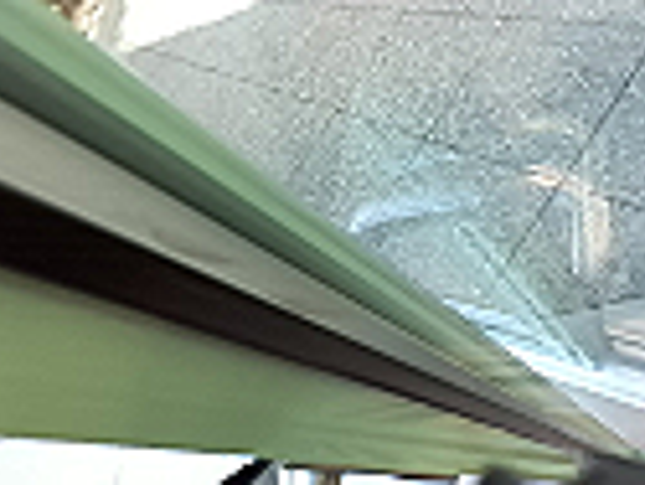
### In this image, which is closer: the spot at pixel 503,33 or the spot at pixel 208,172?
spot at pixel 208,172

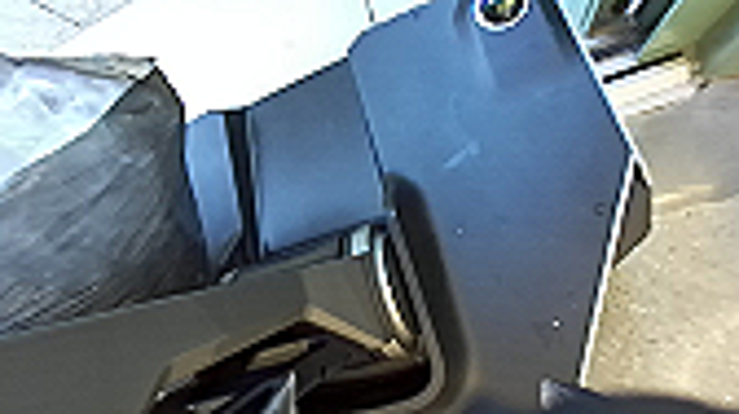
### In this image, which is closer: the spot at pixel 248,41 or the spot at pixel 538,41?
spot at pixel 538,41

